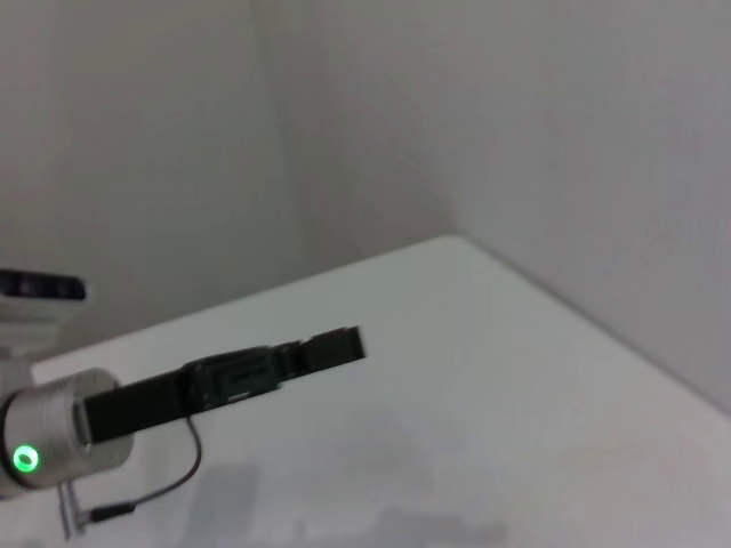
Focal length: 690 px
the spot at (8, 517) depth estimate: 55 cm
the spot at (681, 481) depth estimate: 47 cm
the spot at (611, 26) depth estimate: 50 cm
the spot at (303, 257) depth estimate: 123 cm
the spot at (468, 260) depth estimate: 80 cm
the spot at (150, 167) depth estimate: 102 cm
